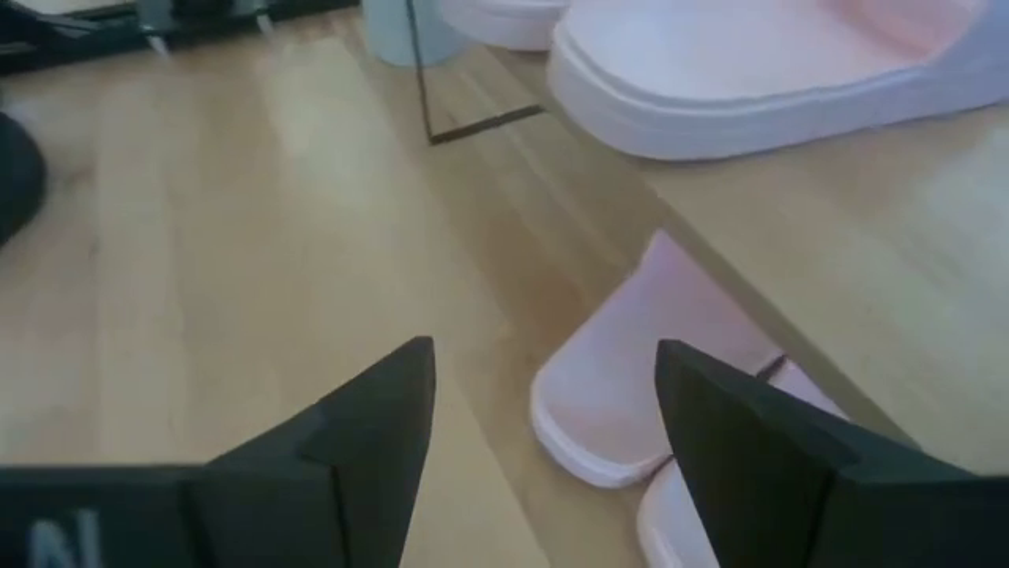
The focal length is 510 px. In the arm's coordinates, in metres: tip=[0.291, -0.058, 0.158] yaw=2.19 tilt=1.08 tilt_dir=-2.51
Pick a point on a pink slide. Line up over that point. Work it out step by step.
Pink slide: pixel (696, 79)
Where the gripper would land: (535, 562)
Gap right in the picture ≈ 0.058 m
Gap up in the picture ≈ 0.114 m
Picture right, in the arm's axes = (cos(yaw), sin(yaw)) = (cos(2.19), sin(2.19)) = (-0.580, 0.814)
Picture up, in the arm's axes = (-sin(yaw), cos(yaw)) = (-0.814, -0.580)
Move = gap right · picture right + gap up · picture up = 0.058 · (-0.580, 0.814) + 0.114 · (-0.814, -0.580) = (-0.126, -0.019) m
Target = tip + move = (0.291, -0.058) + (-0.126, -0.019) = (0.165, -0.077) m
Distance to move = √((-0.126)² + (-0.019)²) = 0.127 m
Lined up before moving (within 0.02 m)? 0.127 ≥ 0.02, so no
